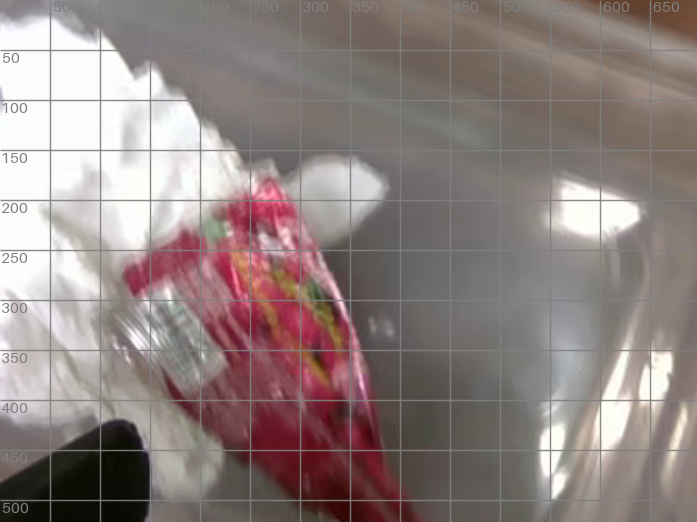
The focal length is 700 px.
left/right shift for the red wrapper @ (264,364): left 5 centimeters
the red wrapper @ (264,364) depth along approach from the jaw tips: 10 centimeters
